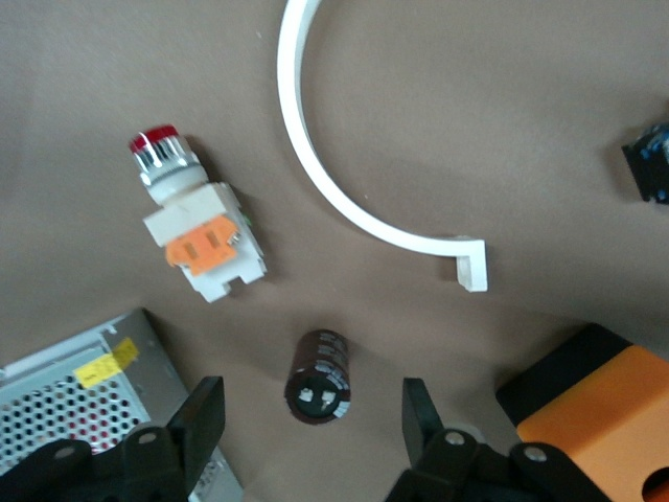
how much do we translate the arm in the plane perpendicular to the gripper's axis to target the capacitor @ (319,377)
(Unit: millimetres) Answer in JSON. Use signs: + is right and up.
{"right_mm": 2, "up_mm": 8}
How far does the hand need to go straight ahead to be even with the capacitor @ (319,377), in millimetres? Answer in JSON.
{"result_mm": 14}
